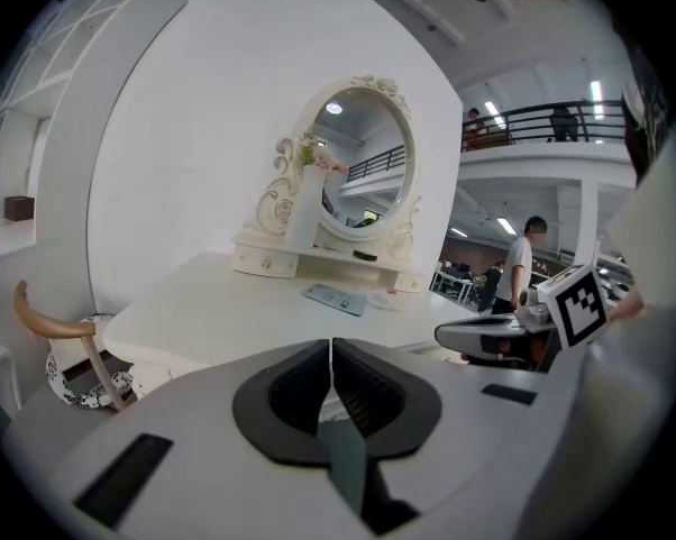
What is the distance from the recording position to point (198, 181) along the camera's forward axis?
1.243 feet

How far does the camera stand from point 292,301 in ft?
1.116

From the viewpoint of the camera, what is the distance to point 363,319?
1.133 feet

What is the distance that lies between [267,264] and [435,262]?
88.9 centimetres

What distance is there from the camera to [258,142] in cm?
40.9

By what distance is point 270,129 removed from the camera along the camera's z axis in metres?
0.406

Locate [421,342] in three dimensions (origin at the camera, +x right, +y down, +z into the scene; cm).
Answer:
(16.9, 14.8, 31.0)

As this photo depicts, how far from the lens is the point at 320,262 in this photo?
0.596m

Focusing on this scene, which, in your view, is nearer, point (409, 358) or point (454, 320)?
point (409, 358)

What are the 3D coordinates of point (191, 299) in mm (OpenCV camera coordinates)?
(-247, 52, 229)

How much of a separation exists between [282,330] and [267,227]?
354mm

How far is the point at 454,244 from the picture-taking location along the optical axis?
15.486ft

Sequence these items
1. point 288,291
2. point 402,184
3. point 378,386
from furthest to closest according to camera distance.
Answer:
point 402,184
point 288,291
point 378,386

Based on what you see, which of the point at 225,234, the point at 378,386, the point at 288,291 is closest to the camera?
the point at 378,386

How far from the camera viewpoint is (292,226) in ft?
1.458

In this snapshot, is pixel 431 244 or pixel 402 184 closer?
pixel 402 184

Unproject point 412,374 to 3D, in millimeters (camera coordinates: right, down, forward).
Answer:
(31, 44, 62)

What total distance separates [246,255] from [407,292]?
56.7 centimetres

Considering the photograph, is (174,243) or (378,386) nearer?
(378,386)

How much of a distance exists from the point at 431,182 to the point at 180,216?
1.022m

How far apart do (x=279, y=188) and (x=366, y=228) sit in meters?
0.347

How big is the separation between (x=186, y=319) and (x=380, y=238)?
2.129 ft

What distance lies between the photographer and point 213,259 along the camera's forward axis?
0.420 metres
